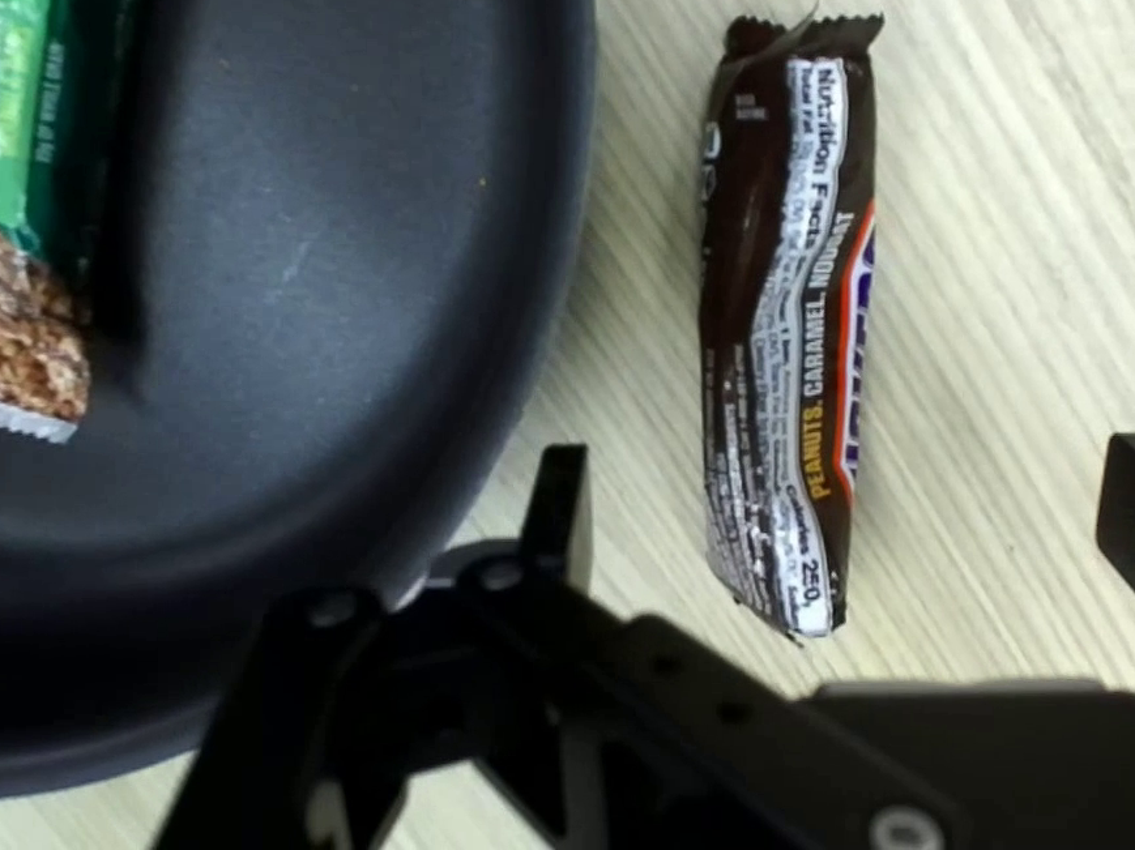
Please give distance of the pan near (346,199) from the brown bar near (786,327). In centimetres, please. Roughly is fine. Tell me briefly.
Close to 10 cm.

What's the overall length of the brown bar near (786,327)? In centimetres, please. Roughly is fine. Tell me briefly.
Maybe 12 cm.

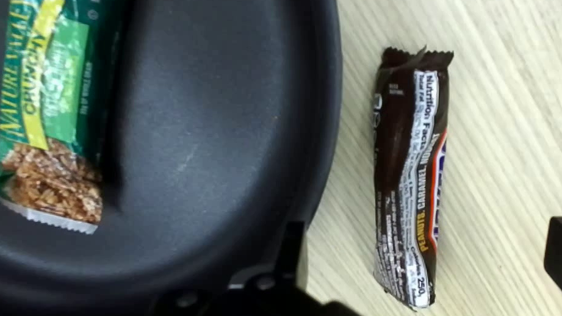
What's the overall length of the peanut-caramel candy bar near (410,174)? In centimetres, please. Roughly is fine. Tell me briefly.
Maybe 12 cm.

